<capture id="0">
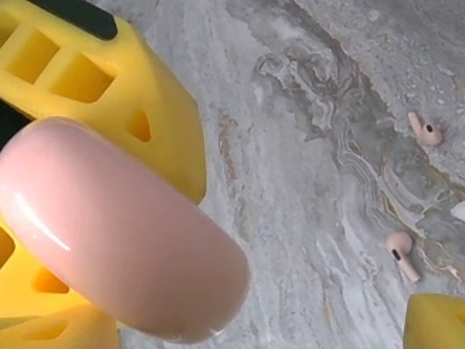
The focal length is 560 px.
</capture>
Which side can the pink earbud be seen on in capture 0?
right
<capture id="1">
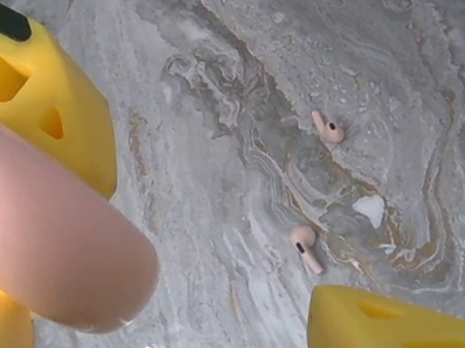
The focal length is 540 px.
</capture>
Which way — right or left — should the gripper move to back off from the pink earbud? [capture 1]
left
